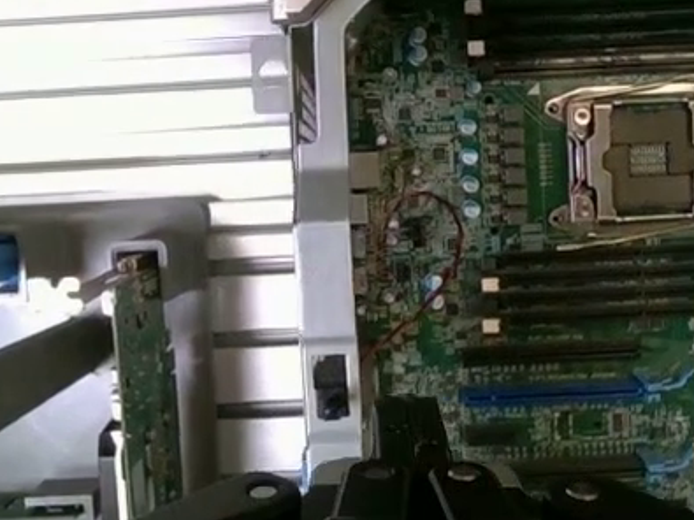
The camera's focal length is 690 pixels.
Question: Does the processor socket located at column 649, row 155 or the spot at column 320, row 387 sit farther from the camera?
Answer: The processor socket located at column 649, row 155.

